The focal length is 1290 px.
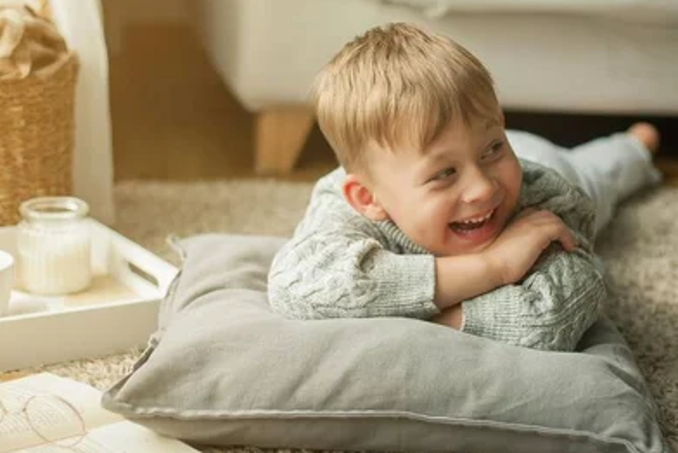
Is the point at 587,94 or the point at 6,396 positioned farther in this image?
the point at 587,94

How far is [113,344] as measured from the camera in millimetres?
1478

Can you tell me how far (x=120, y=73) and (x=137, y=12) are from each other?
0.31 m

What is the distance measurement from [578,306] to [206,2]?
131 cm

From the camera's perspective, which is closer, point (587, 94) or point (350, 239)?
point (350, 239)

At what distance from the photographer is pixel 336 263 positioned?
1.30 metres

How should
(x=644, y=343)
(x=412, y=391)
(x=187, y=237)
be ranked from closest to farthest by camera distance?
(x=412, y=391) → (x=644, y=343) → (x=187, y=237)

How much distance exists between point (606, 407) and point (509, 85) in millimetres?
1076

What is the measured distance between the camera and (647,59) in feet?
7.14

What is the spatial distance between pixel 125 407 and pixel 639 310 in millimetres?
717

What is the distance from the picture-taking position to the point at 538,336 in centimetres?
129

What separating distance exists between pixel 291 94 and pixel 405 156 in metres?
0.91

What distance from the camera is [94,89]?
1887 mm

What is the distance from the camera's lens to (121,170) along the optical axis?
90.2 inches

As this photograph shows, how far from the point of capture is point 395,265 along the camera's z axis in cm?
130

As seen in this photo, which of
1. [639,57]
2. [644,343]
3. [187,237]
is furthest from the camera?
[639,57]

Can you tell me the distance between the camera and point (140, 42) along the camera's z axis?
3.25m

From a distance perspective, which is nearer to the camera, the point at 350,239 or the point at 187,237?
the point at 350,239

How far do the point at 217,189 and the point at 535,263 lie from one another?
899 mm

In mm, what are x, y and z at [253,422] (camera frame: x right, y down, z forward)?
(-78, 180, 1183)

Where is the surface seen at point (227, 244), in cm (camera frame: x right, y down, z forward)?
(-14, 2, 157)

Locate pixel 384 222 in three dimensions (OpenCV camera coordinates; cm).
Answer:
(5, 0, 138)

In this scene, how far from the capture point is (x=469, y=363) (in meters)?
1.20
